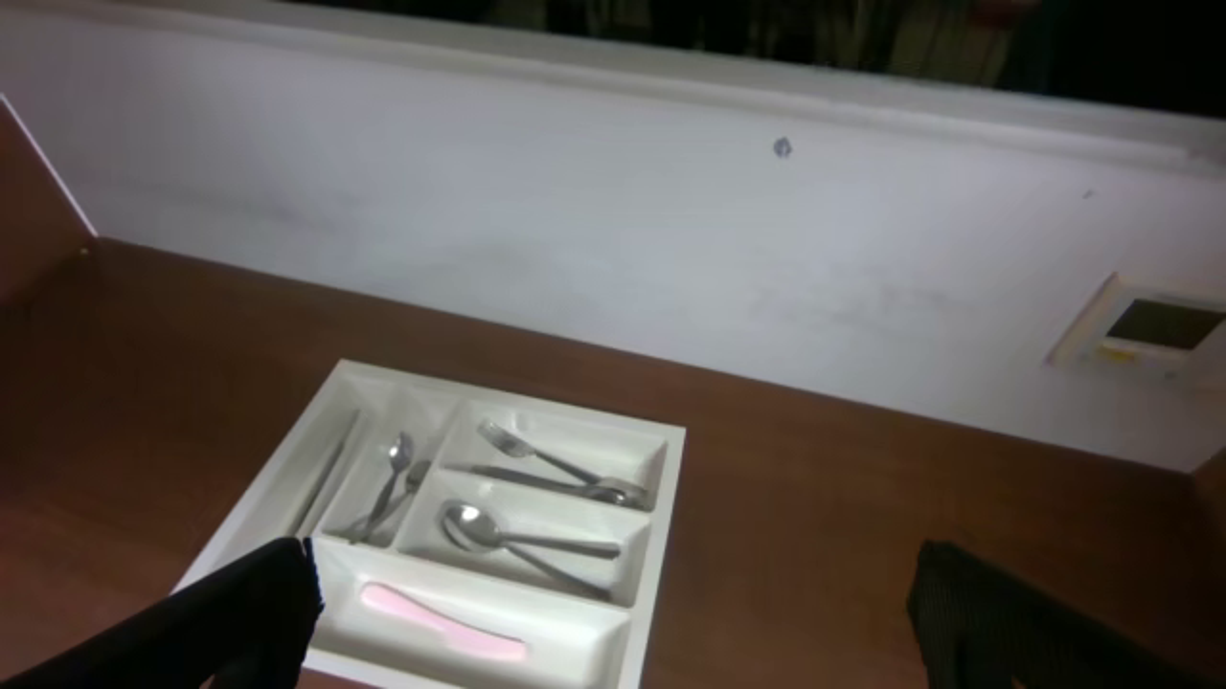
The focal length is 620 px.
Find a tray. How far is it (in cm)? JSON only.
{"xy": [661, 517], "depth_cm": 63.4}
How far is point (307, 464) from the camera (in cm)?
69.8
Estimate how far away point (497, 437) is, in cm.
73.9
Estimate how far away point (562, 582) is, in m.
0.630
